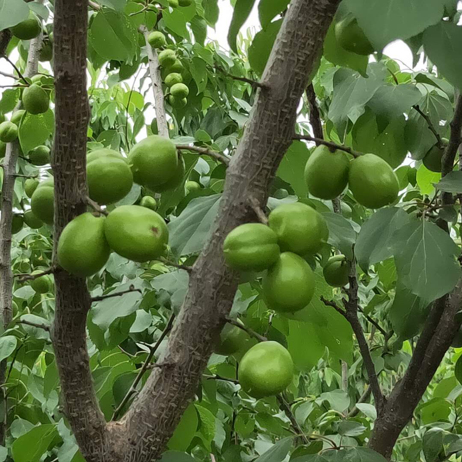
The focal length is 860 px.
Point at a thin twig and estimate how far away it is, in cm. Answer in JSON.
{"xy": [144, 368], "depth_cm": 65.2}
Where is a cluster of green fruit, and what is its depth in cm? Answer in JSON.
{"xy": [353, 174], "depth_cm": 62.3}
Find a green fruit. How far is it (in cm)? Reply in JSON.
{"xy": [136, 232], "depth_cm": 55.2}
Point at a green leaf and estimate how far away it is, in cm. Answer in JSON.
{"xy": [379, 236], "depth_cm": 71.1}
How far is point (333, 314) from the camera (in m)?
0.83
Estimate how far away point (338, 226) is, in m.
0.77
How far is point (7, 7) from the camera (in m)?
0.67
